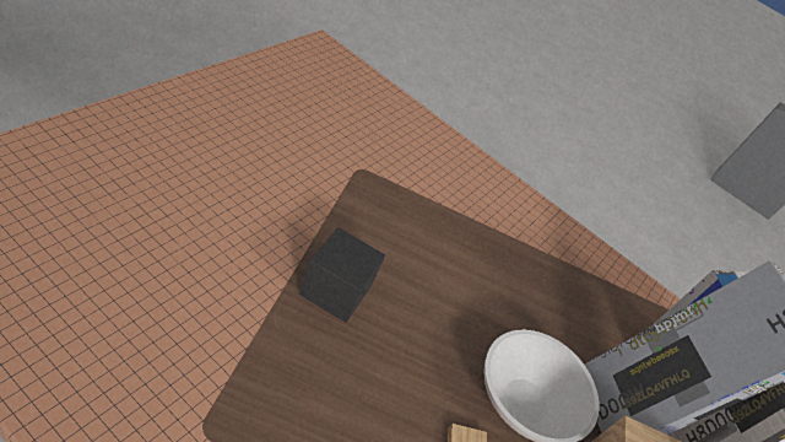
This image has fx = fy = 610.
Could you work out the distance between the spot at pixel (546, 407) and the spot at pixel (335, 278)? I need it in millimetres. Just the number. 195
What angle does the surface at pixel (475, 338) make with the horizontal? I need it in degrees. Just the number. 0
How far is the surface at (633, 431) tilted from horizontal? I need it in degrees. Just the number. 0
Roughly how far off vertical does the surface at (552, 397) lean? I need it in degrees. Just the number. 56
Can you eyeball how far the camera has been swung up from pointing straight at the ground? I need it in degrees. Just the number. 46
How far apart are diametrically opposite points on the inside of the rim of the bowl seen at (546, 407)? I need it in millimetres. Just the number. 85
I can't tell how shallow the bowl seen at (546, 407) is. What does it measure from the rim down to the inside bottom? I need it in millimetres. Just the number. 28
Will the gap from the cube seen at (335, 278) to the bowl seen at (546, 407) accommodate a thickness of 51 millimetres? Yes.
